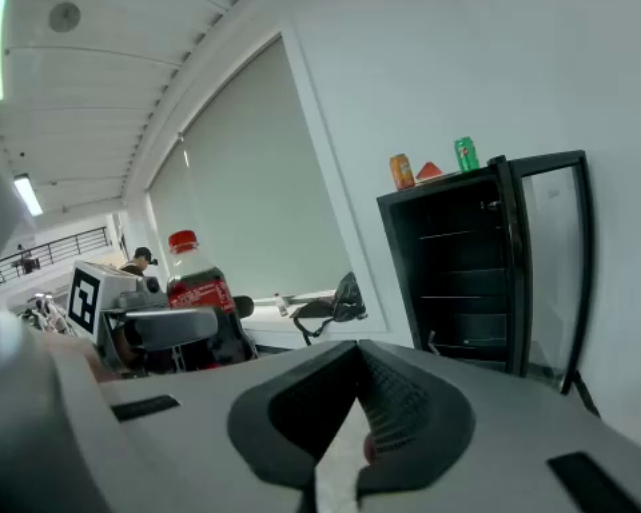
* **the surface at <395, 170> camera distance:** 609 mm
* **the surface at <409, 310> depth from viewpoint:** 669 mm
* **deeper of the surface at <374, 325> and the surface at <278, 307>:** the surface at <278, 307>
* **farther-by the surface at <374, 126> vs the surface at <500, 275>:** 234 mm
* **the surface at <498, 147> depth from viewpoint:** 572 mm
